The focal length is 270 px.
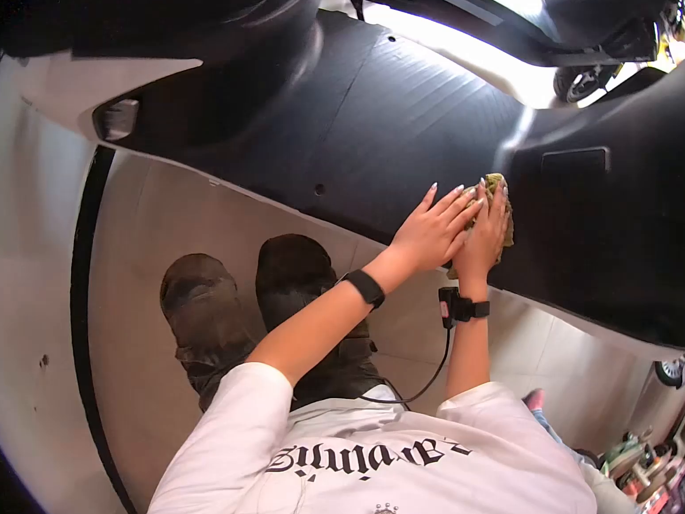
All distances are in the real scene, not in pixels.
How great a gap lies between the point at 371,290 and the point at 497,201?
0.244 metres

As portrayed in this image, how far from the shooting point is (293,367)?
1.034ft

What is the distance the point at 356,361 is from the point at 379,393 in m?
0.075

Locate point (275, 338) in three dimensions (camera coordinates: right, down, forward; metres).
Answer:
(-0.086, 0.103, 0.329)

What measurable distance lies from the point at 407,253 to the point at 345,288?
0.098 m

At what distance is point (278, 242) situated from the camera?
0.523 metres

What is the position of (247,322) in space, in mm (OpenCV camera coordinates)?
(-160, 111, 432)

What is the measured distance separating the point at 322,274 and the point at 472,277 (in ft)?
0.867

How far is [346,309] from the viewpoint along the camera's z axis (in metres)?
0.345

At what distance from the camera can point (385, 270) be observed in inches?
14.64

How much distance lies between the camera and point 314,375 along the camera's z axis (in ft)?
1.406

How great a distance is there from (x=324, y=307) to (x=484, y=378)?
0.286 metres

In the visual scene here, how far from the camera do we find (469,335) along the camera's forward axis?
0.370 m

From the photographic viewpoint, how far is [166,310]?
1.197 ft

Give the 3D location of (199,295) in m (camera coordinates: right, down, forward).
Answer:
(-0.206, 0.058, 0.351)

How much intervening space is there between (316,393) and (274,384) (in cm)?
17.2

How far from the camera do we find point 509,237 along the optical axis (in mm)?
386

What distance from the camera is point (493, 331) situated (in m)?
0.766
